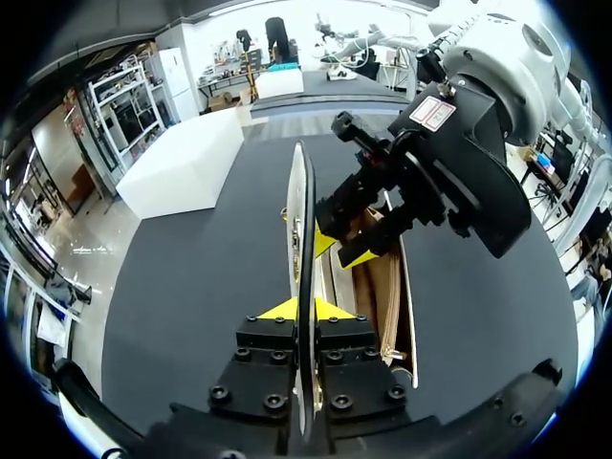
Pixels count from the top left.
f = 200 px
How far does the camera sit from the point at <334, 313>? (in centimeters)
9.6

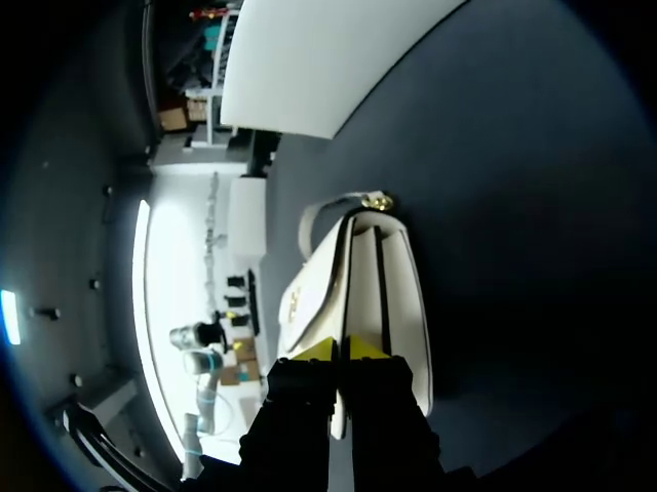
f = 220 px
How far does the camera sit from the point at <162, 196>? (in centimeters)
257.6

